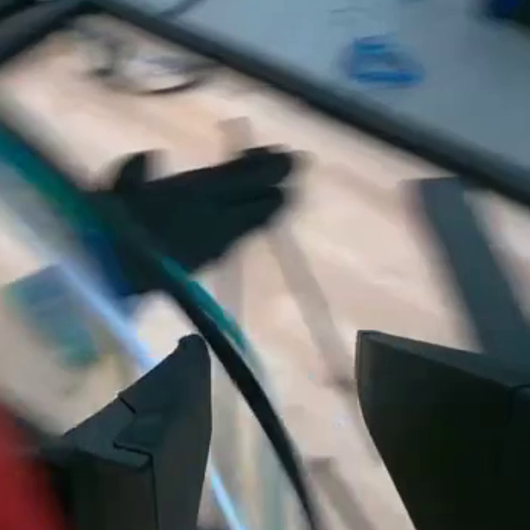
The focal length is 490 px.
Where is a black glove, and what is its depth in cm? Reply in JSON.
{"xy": [199, 208], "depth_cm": 36.1}
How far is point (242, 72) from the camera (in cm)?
47.8
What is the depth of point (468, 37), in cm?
204.1
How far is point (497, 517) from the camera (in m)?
0.063
